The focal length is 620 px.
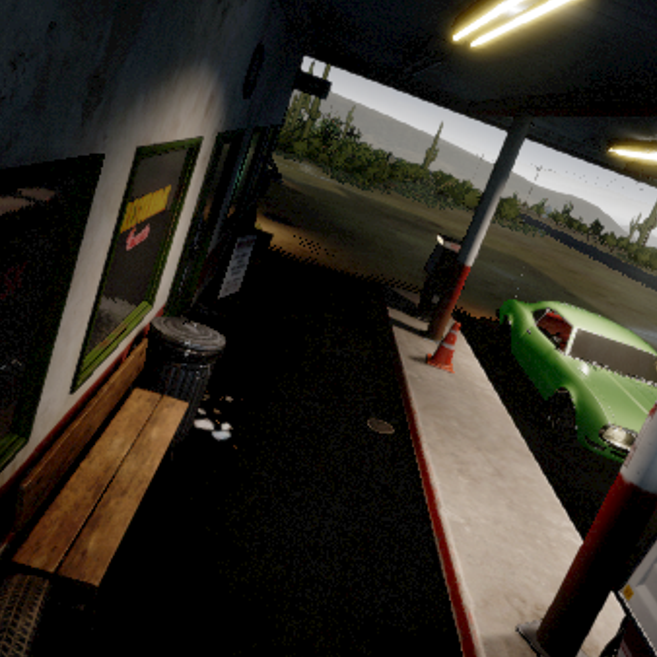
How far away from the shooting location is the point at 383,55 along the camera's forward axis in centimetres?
1030

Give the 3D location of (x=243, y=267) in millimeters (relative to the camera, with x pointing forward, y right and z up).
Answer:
(9128, -1235, 930)

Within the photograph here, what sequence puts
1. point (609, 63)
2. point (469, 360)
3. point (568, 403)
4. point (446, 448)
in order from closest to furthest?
point (609, 63), point (446, 448), point (568, 403), point (469, 360)

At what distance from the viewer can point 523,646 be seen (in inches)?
175

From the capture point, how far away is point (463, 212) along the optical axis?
4735 cm

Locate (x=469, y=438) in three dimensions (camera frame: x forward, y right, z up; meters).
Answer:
(7.27, 1.63, -1.23)

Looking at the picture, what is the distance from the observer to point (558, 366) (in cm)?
890

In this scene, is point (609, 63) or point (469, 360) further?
point (469, 360)

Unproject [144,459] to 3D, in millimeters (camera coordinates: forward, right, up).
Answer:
(4405, -1253, -877)

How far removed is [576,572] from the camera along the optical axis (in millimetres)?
4285

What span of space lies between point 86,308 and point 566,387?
667cm

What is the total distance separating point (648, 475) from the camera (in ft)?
12.9

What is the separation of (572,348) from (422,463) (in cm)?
386

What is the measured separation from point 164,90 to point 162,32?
1.50 feet

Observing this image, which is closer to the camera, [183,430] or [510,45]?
[183,430]

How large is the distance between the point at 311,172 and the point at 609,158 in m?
26.8

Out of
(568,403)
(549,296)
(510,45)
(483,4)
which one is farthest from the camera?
(549,296)

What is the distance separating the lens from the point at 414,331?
1049 centimetres

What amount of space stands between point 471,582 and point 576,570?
0.88m

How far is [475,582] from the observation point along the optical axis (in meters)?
4.90

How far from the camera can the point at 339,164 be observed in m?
47.0

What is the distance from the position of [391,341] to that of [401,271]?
6.03m

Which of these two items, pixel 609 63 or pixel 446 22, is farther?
pixel 446 22
